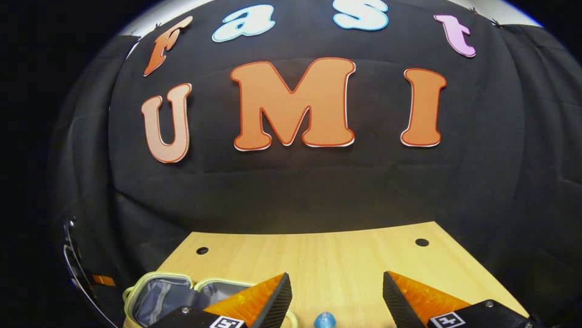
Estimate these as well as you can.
The desk @ (265, 254) is at a depth of 62.6 cm.
The depth of the spot at pixel (370, 116) is 54.3 cm.
The distance from the camera to the spot at pixel (241, 171) comes out to 65.1 cm.
